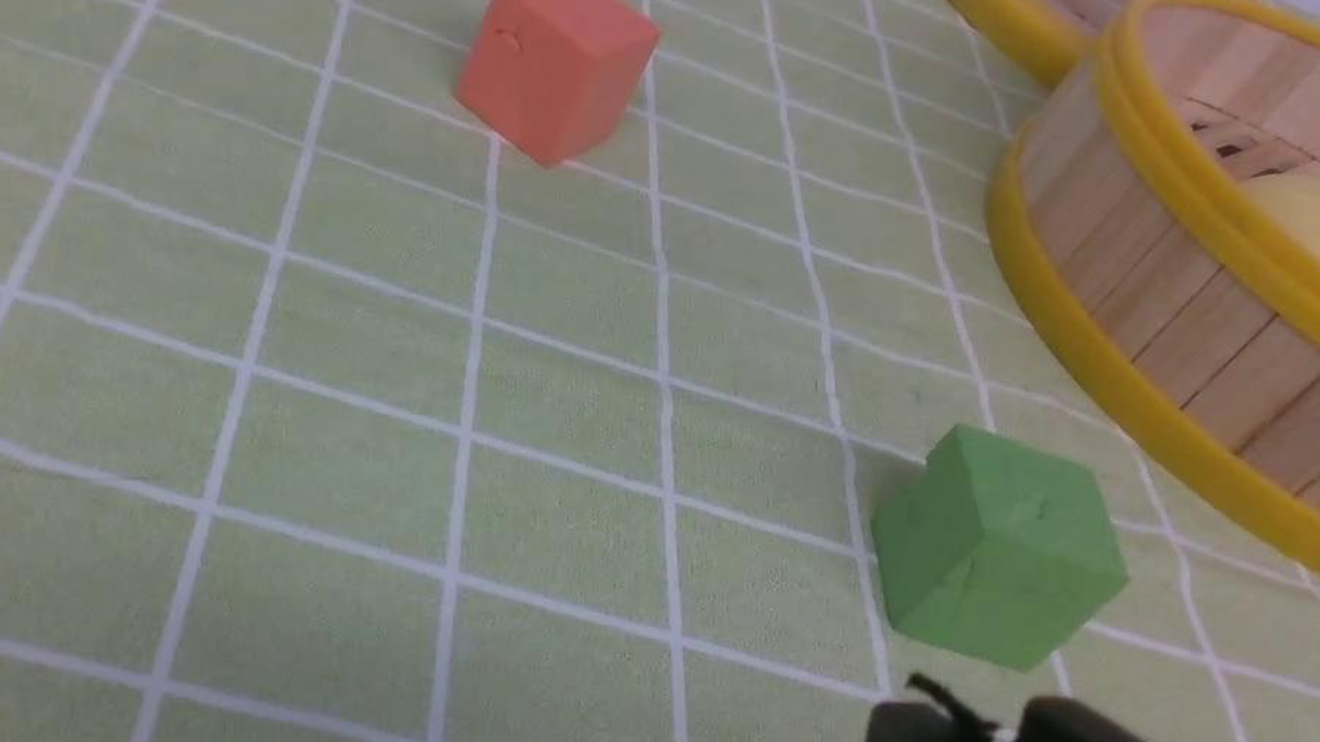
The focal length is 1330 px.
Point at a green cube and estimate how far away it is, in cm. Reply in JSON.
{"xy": [993, 536], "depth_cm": 27.1}
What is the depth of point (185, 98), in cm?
32.6
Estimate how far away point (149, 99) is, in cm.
32.1
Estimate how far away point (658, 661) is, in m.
0.26
